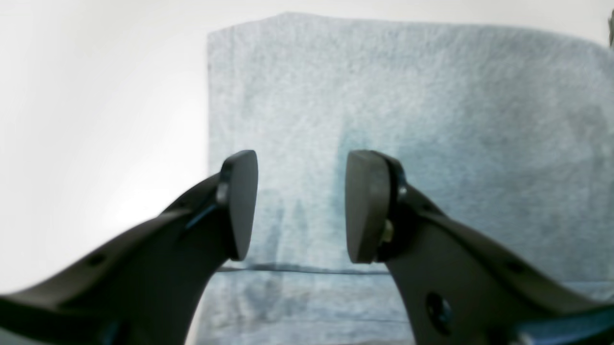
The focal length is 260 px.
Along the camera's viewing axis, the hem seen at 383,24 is 21.6 centimeters out.
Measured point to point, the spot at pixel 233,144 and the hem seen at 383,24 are 16.0 centimeters apart.
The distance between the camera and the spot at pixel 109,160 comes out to 20.6 centimeters.
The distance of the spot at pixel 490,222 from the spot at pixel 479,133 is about 7.4 centimeters.
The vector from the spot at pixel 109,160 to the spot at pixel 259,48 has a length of 15.0 centimeters.
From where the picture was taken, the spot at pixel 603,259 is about 21.3 centimeters away.
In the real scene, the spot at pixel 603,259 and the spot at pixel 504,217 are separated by 9.3 centimeters, point to point.
